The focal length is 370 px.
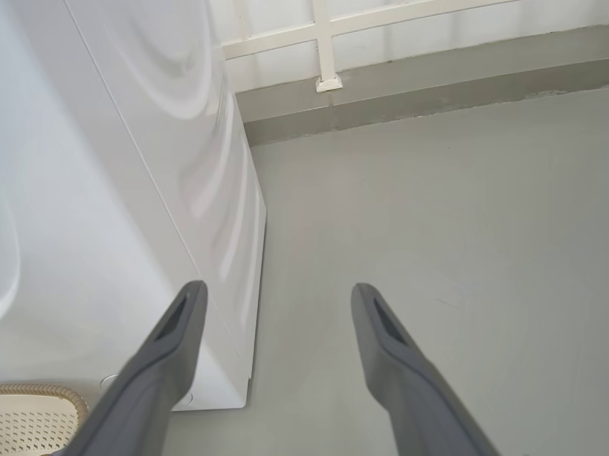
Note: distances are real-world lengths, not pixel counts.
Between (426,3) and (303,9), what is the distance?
0.296 meters

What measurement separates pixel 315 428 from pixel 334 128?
2.450ft

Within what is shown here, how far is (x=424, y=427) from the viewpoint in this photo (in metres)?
0.065

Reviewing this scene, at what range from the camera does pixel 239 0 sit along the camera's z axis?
876 mm

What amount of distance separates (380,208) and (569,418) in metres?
0.429

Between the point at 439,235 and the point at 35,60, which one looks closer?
the point at 35,60

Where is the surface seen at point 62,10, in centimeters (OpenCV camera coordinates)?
(-13.9, -12.6, 19.3)

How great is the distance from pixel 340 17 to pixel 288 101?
23.5 centimetres

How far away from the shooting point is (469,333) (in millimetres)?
493

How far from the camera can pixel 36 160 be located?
0.682 ft

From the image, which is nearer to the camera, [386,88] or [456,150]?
[456,150]

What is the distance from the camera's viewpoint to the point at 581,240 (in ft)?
1.907

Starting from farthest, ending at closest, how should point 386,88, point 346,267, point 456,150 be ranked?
point 386,88 > point 456,150 > point 346,267

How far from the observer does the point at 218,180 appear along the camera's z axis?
44.4 cm

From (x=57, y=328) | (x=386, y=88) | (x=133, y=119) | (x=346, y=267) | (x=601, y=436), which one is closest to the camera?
(x=133, y=119)

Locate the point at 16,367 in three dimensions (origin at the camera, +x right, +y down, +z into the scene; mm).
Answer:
(-322, 157, 369)

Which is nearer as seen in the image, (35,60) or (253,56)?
(35,60)

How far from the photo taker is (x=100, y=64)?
0.224 metres

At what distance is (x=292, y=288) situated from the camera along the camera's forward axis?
0.602m

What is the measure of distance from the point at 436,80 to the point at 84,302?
942mm

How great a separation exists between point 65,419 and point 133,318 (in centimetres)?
21.4

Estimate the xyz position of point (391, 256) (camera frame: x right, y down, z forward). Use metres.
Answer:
(0.144, 0.048, 0.624)

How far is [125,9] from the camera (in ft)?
0.855
